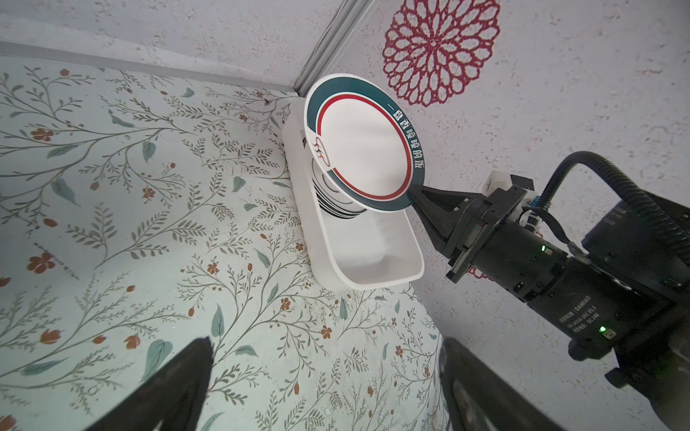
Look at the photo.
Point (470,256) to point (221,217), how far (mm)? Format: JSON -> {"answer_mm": 301}
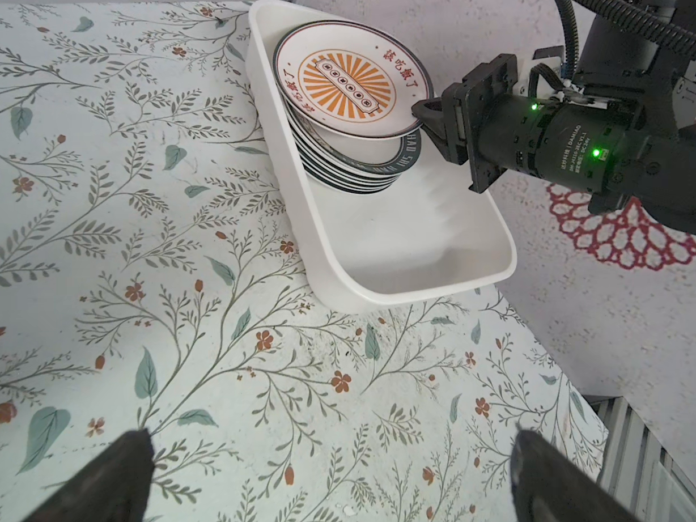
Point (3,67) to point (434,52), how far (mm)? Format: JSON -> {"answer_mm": 467}
